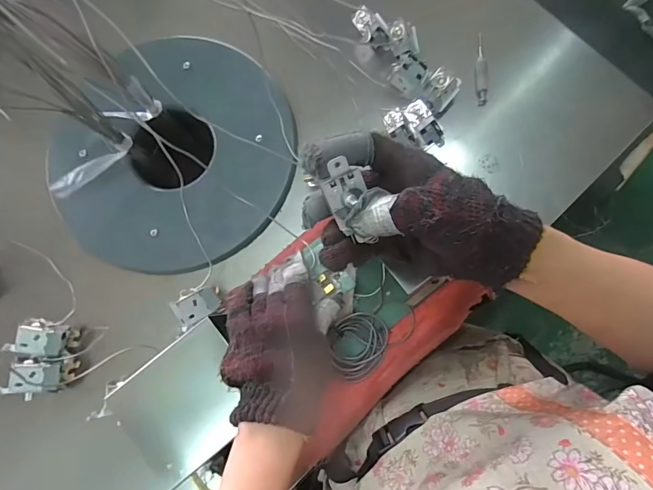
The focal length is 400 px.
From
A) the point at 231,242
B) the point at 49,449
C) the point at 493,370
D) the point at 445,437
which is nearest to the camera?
the point at 445,437

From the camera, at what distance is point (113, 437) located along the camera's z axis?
69.7 centimetres

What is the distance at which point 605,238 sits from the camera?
1.275 meters

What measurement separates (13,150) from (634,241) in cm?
163.8

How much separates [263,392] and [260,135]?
32.8 cm

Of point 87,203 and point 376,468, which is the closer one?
point 376,468

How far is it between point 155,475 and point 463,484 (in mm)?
660

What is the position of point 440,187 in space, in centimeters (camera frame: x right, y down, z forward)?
(7.6, -3.8, 25.5)

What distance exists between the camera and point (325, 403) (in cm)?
45.5

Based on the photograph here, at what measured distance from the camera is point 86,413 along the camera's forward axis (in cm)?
68.3

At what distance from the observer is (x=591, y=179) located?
0.465 meters

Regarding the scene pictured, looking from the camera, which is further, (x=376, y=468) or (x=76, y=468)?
(x=76, y=468)

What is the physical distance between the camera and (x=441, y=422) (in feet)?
1.047

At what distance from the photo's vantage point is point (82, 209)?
521mm

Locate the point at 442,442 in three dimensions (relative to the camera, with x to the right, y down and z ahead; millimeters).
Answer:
(92, 155, 303)

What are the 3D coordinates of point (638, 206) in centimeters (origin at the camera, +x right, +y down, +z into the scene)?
(104.9, -13.0, 123.2)

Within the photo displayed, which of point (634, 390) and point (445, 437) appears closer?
point (634, 390)

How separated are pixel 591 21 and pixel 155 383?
112.4 cm

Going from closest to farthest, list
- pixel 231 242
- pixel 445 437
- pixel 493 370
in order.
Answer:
1. pixel 445 437
2. pixel 493 370
3. pixel 231 242

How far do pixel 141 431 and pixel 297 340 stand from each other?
512mm

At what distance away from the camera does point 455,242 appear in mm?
251

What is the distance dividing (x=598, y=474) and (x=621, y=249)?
1.378 metres

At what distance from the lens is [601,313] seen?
308 millimetres
